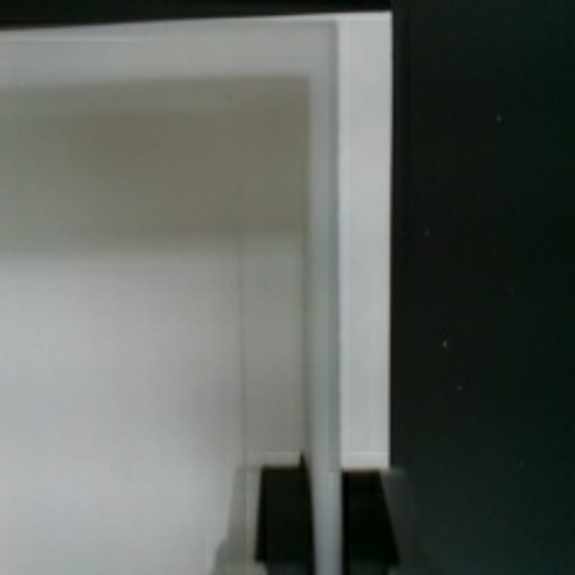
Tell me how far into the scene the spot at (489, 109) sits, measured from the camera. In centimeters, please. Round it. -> 18
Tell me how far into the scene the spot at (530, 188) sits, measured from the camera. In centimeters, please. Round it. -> 18
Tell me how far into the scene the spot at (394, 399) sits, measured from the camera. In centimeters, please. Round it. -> 18
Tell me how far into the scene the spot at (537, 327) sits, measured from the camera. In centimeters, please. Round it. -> 18
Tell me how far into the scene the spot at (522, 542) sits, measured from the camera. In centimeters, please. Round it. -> 19
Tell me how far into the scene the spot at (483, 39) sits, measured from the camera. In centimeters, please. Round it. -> 18
